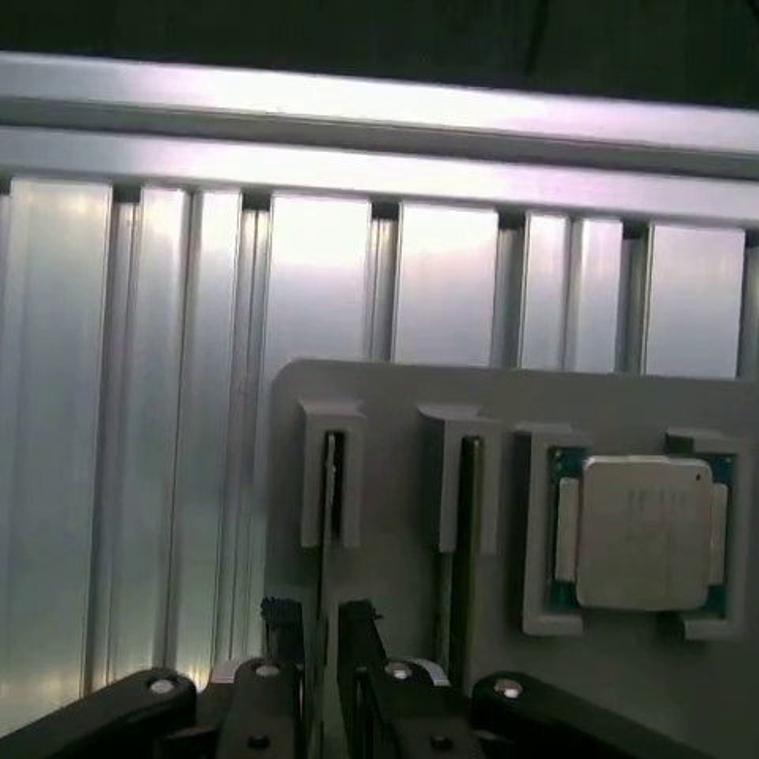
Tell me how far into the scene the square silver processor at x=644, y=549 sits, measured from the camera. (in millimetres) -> Roughly 173 millimetres
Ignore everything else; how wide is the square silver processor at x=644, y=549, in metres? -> Roughly 0.04 metres
